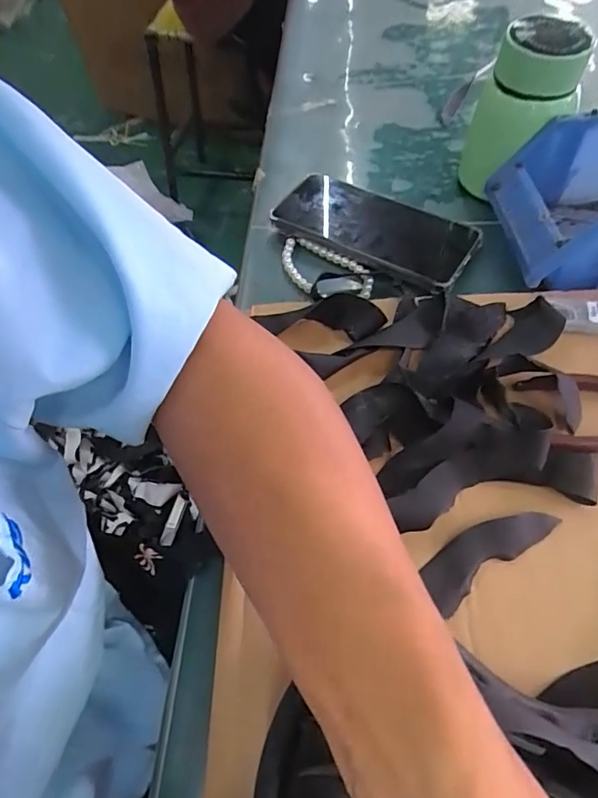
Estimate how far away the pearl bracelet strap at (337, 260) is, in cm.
38.5
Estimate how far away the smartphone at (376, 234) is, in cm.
39.6
